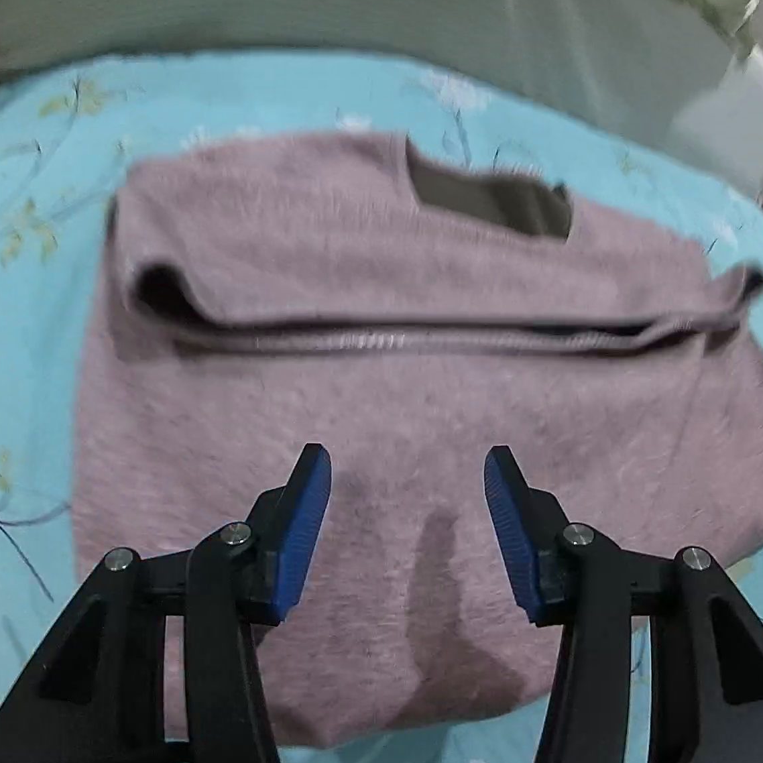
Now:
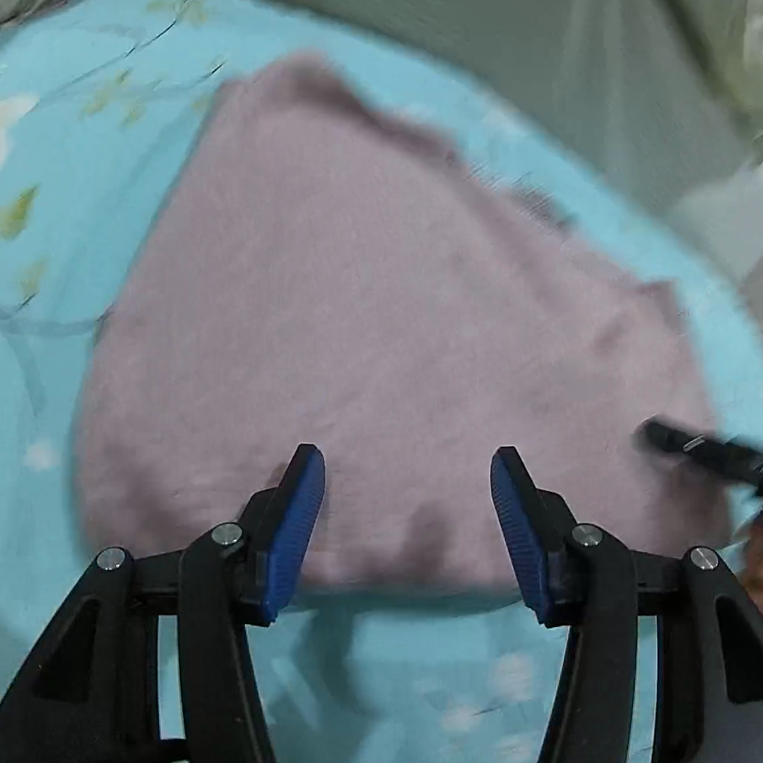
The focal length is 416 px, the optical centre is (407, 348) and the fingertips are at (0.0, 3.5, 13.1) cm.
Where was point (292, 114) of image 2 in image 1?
[209, 178]
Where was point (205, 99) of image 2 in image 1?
[113, 197]
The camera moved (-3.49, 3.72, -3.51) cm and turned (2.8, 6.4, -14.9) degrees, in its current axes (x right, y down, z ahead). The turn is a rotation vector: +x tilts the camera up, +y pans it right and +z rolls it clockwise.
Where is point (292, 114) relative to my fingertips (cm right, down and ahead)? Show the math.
Match in image 1: (209, 178)
Lens distortion: large, but it mostly cancels out here
Corrected for the turn = (209, 178) rotated by (-2.8, -6.4, 14.9) degrees = (205, 140)
Shift in x = 205 − 292 = -87 px
Pixels from centre = 205 − 407 = -202 px
Depth = (focal length × move right − pixels from centre × move ahead) / shift = (416 × (-3.49) − (-202) × (-3.51)) / (-87) = (-1451.84 − 709.02) / (-87) = -2160.86 / (-87) = 24.8 cm
Right of the camera ≈ -8.0 cm
Down from the camera ≈ -16.3 cm
From the fingertips = (right, down, depth) − fingertips = (-8.0, -16.3, 24.8) − (0.0, 3.5, 13.1) = (-8.0, -19.8, 11.7) cm
Between the fingers? no
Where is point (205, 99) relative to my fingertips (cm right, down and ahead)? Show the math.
Match in image 1: (113, 197)
Lens distortion: too large to triangulate
Depth by eye ≈ 21.5 cm
Right of the camera ≈ -13.4 cm
Down from the camera ≈ -16.5 cm
From the fingertips = (right, down, depth) − fingertips = (-13.4, -16.5, 21.5) − (0.0, 3.5, 13.1) = (-13.4, -20.0, 8.4) cm
Between the fingers? no
